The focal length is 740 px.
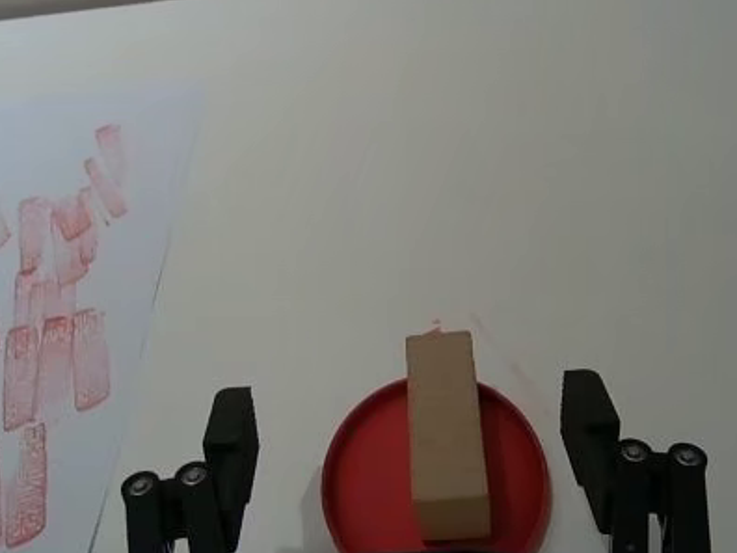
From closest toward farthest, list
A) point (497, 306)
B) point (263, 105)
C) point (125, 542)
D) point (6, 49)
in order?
point (125, 542) < point (497, 306) < point (263, 105) < point (6, 49)

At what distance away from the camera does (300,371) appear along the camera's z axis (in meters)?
0.256

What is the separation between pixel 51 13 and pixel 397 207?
253mm

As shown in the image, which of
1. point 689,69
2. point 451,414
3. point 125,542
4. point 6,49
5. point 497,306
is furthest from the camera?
point 6,49

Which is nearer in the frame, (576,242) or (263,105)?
(576,242)

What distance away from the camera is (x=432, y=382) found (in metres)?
0.202

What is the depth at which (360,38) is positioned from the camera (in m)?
0.343

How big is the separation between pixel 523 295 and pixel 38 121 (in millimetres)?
244

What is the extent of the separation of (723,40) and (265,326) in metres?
0.229

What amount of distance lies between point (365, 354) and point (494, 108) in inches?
4.82

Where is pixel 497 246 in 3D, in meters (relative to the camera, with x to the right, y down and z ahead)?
(0.048, -0.011, 0.270)

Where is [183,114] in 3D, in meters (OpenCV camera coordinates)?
(-0.085, -0.075, 0.334)

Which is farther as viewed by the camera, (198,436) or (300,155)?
(300,155)

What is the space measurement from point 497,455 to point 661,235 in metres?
0.103

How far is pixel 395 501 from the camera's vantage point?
218 millimetres

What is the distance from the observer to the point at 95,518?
239 mm

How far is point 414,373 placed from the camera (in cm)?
20.4

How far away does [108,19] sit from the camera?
0.387 metres

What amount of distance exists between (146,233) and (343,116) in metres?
0.097

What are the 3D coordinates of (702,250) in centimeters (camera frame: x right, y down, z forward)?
(11.8, -0.9, 25.5)

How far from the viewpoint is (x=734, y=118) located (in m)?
0.282

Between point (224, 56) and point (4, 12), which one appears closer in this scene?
point (224, 56)

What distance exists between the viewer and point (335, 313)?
0.873 ft
